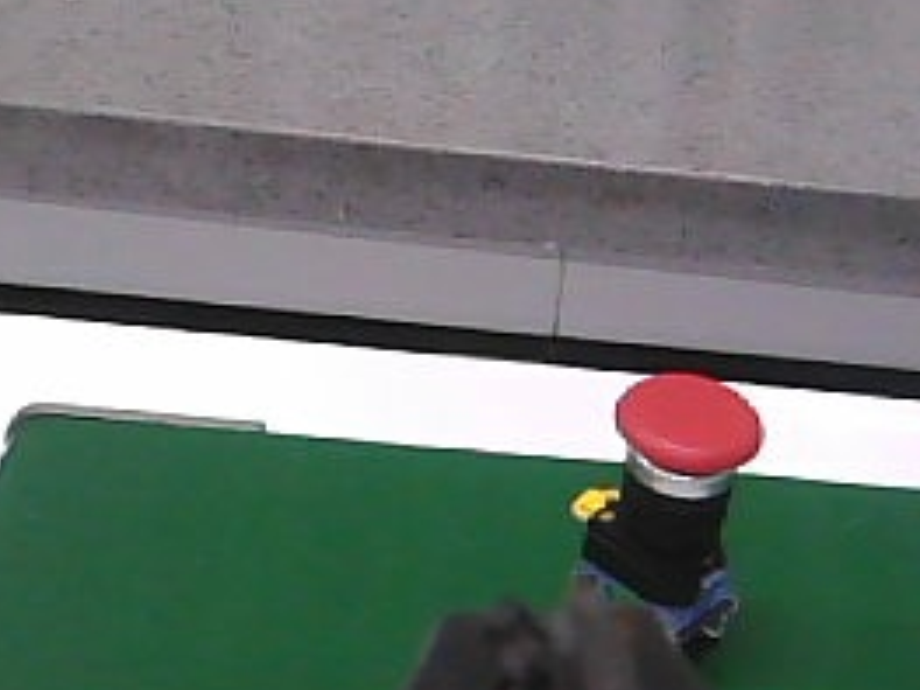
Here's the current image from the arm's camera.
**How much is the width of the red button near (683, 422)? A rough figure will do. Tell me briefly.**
Close to 0.04 metres.

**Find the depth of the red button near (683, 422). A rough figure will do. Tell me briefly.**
Somewhere near 0.43 metres.

